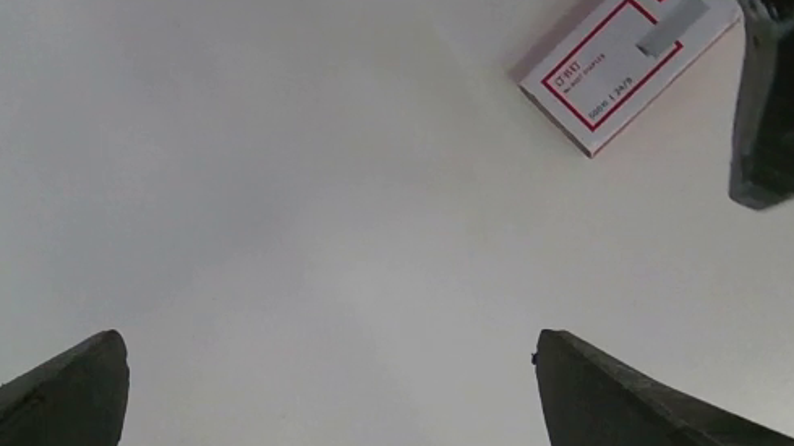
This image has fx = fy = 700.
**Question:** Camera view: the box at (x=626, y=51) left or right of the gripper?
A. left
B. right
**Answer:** B

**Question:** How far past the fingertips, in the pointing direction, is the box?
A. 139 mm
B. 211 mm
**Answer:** A

